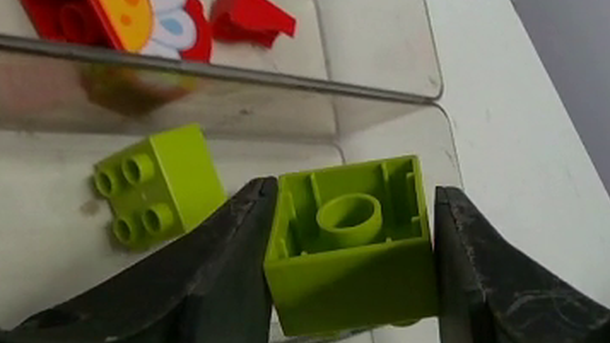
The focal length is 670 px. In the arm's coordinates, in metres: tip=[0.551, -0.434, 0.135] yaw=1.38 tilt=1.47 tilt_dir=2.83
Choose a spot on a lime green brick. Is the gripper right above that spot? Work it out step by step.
Lime green brick: at (161, 186)
Going straight down, the gripper lands at: (357, 199)
Gap right in the picture ≈ -0.004 m
Gap up in the picture ≈ 0.024 m
Picture right, in the arm's axes = (cos(yaw), sin(yaw)) = (cos(1.38), sin(1.38)) = (0.190, 0.982)
Picture up, in the arm's axes = (-sin(yaw), cos(yaw)) = (-0.982, 0.190)
Move = gap right × picture right + gap up × picture up = -0.004 × (0.190, 0.982) + 0.024 × (-0.982, 0.190) = (-0.024, 0.001) m
New position = tip + move = (0.551, -0.434) + (-0.024, 0.001) = (0.527, -0.433) m
Distance to move = √((-0.024)² + 0.001²) = 0.024 m
Lined up (within 0.02 m)? 0.024 ≥ 0.02, so no
